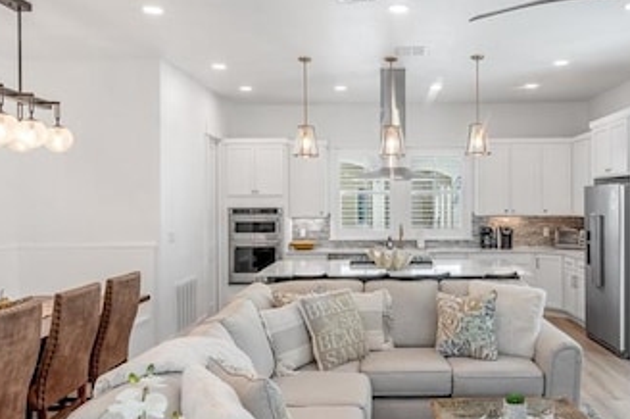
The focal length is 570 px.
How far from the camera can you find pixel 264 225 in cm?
765

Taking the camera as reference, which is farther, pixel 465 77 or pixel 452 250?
pixel 452 250

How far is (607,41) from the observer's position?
481cm

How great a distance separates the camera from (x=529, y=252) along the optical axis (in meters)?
7.44

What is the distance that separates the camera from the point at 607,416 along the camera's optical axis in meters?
3.86

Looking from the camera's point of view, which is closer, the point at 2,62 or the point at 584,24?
the point at 584,24

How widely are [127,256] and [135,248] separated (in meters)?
0.11

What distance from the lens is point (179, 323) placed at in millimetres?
6288

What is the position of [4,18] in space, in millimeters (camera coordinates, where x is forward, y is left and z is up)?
(4574, 2307, 1444)

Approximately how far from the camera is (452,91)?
7131mm

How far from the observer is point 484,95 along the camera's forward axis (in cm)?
736

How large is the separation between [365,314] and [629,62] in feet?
13.1

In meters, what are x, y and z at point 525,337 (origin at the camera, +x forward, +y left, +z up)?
(3.67, -1.40, -0.85)

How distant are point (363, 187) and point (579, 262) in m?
2.98

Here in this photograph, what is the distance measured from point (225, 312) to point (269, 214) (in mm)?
4252

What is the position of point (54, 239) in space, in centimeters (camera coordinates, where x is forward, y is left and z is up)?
(587, 249, -29)

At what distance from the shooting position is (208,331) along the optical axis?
3041 mm

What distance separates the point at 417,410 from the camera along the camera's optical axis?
11.5ft

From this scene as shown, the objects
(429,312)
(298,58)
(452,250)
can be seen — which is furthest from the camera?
(452,250)

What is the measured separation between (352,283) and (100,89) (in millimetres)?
3256

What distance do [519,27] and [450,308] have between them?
7.70 feet

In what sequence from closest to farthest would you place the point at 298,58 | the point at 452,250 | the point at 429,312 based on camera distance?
the point at 429,312
the point at 298,58
the point at 452,250

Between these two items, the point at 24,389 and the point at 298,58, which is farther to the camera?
the point at 298,58
